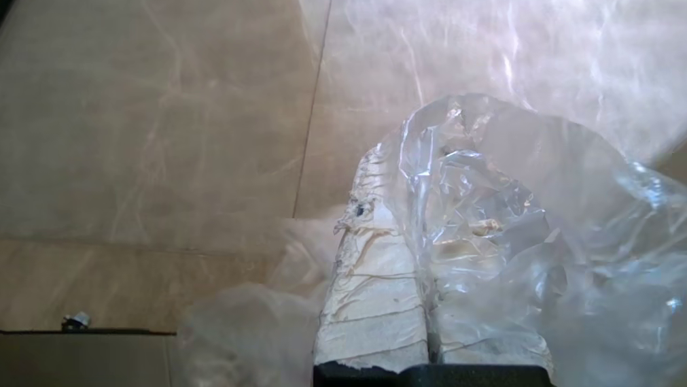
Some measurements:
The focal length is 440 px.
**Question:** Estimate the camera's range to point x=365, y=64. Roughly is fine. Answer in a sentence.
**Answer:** I'd say 895 mm.

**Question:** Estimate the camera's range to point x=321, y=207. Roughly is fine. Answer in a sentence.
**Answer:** I'd say 784 mm.

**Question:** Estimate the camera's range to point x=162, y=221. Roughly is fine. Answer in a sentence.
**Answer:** I'd say 808 mm.

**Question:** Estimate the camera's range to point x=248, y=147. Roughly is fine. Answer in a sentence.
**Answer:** I'd say 849 mm.

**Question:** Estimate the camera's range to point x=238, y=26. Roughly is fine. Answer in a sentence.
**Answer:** I'd say 973 mm.

